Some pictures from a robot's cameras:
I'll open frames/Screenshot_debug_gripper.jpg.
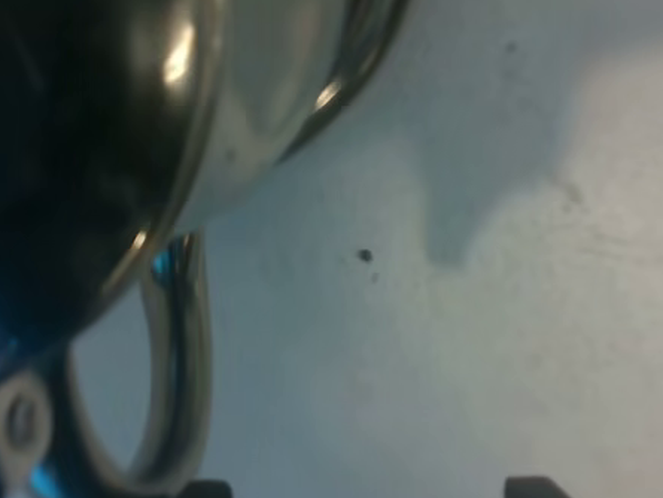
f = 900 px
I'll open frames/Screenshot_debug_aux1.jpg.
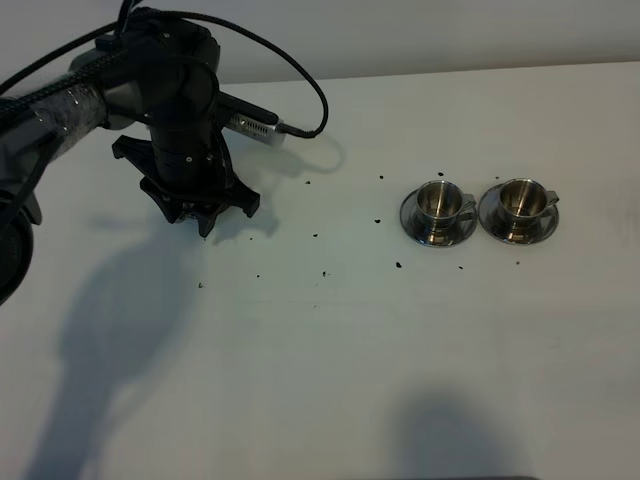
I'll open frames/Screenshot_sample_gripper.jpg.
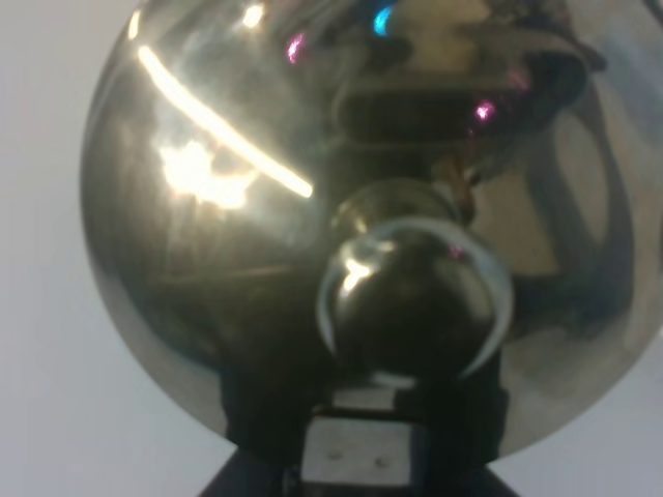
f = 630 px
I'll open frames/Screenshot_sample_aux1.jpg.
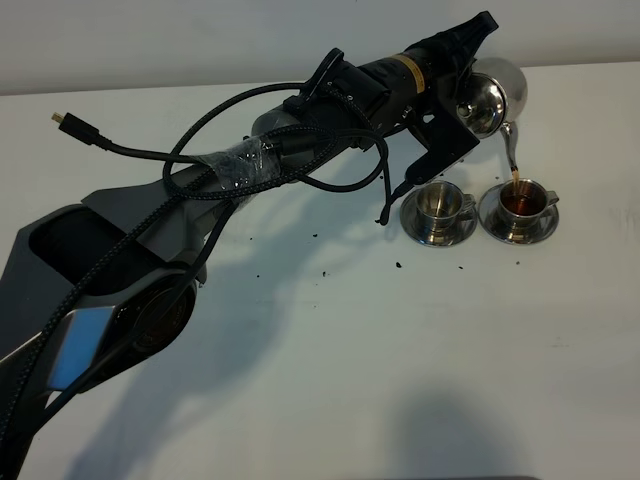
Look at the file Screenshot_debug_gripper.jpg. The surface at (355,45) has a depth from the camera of 6.1 in.
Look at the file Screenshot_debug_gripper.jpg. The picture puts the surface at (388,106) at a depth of 6.5 in.
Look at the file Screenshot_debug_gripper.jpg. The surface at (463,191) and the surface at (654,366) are 1.9 in apart.
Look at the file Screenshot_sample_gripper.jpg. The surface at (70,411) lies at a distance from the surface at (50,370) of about 0.9 in.
